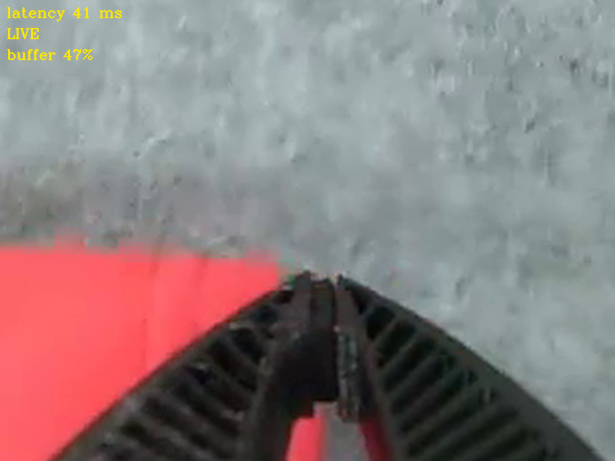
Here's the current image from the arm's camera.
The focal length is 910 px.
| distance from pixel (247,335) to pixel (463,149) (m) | 0.064 |
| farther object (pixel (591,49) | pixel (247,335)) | pixel (591,49) |
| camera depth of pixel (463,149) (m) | 0.164 |
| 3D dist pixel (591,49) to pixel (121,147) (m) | 0.087 |
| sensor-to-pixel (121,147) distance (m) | 0.158 |
